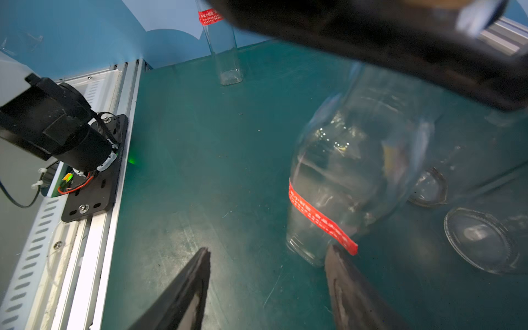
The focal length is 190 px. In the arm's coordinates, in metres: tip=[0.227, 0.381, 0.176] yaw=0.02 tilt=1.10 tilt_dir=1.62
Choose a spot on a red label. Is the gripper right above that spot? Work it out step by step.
Red label: at (209, 16)
Where the gripper would land: (271, 283)
Error right in the picture ≈ -0.102 m
Error up in the picture ≈ 0.361 m
Picture right, in the arm's axes = (cos(yaw), sin(yaw)) = (cos(0.02), sin(0.02)) = (1.000, 0.020)
Picture up, in the arm's axes = (-sin(yaw), cos(yaw)) = (-0.020, 1.000)
Move = error right * picture right + error up * picture up = -0.102 * (1.000, 0.020) + 0.361 * (-0.020, 1.000) = (-0.109, 0.359) m
New position = tip + move = (0.227, 0.381) + (-0.109, 0.359) = (0.118, 0.740) m
Distance to move = sqrt((-0.109)^2 + 0.359^2) = 0.375 m
Lined up (within 0.02 m)? 0.375 >= 0.02, so no
